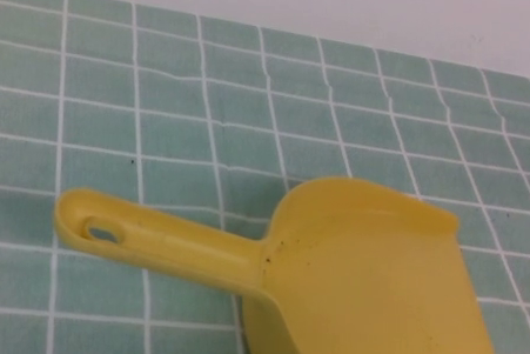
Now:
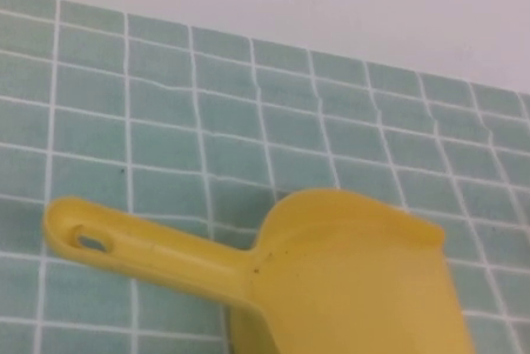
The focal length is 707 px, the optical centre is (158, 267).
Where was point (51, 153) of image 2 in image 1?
[60, 145]
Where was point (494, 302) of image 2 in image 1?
[509, 289]
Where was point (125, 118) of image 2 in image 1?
[134, 108]
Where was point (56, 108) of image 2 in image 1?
[66, 100]
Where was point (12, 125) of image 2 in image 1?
[22, 117]
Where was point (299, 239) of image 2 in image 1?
[311, 228]
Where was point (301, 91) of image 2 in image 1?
[311, 79]
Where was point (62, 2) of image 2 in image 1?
out of view
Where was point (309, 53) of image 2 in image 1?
[319, 41]
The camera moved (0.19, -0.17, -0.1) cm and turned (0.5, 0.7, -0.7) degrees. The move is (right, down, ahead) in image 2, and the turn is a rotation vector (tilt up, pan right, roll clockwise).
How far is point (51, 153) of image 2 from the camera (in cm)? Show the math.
Same point in image 1: (60, 145)
Lens distortion: small
With the camera's turn undone = (60, 145) rotated by (-0.5, -0.7, 0.7) degrees = (53, 150)
Shift in y = 150 - 153 = -3 px, too small to triangulate
Depth ≈ 44.5 cm
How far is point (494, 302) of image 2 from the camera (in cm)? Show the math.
Same point in image 1: (509, 289)
Lens distortion: small
With the camera's turn undone = (509, 289) rotated by (-0.5, -0.7, 0.7) degrees = (498, 299)
Shift in x = 498 - 494 = 4 px, too small to triangulate
Depth ≈ 47.1 cm
